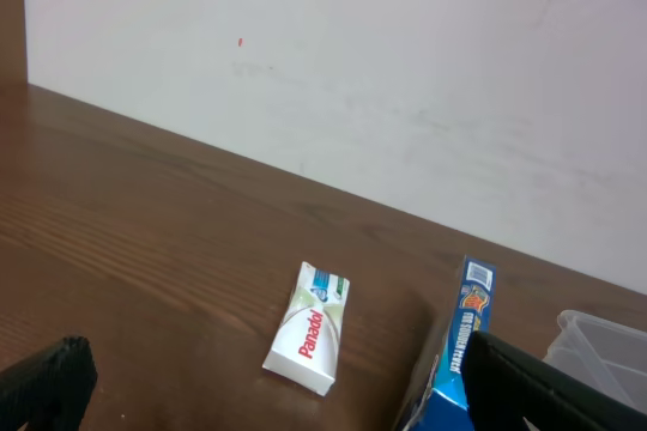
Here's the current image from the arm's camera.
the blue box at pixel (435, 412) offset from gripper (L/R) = Right: 0.084 m
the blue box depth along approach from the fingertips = 0.060 m
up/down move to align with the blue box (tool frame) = Down: 0.102 m
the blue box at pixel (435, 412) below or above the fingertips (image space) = Below
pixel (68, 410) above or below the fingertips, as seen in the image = Below
